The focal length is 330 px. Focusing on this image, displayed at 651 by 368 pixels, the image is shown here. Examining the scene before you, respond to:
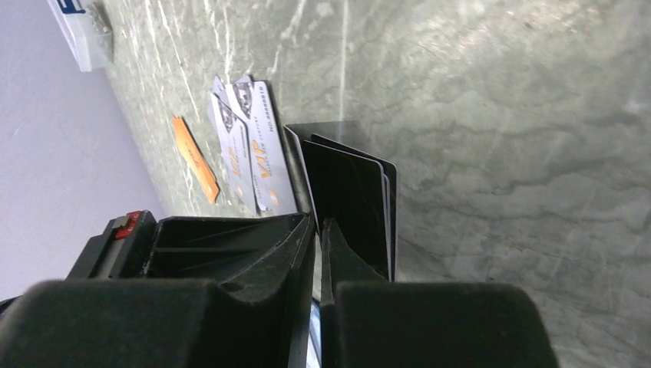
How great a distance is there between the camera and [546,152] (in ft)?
0.270

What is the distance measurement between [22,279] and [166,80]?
0.635m

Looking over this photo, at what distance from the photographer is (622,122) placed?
2.70 inches

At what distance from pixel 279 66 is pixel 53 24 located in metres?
0.712

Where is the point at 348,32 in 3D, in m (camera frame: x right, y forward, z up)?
(0.006, 0.118, 0.053)

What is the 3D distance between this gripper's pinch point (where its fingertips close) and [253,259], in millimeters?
46

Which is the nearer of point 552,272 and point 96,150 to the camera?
point 552,272

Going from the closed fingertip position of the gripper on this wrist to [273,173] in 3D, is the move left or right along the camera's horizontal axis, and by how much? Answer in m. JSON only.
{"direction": "left", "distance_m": 0.031}

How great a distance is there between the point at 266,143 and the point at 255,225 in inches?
1.92

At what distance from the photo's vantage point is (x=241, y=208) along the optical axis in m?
0.295

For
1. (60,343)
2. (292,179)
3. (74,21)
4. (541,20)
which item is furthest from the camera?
(74,21)

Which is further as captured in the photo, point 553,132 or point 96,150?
point 96,150

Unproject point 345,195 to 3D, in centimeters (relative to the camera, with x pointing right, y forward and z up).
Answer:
(0.7, 15.5, -0.6)

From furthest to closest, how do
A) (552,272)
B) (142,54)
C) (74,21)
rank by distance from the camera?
(74,21), (142,54), (552,272)

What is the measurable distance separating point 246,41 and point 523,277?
0.165 metres

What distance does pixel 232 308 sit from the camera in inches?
1.55

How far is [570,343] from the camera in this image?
3.81 inches

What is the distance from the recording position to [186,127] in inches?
13.13

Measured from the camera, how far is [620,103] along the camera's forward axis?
68mm

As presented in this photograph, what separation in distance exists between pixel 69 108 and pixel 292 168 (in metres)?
0.692

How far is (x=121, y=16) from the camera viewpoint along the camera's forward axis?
372mm

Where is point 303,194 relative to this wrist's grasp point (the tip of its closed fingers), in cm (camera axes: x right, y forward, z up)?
(-1.0, 4.4, 1.2)

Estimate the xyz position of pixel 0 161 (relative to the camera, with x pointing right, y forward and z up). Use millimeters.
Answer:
(-609, 607, 39)

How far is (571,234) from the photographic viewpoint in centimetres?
8.5

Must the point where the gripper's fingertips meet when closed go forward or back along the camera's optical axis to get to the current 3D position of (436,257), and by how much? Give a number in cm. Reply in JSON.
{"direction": "back", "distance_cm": 2.2}

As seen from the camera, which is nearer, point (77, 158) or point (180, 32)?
point (180, 32)

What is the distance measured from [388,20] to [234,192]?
0.225m
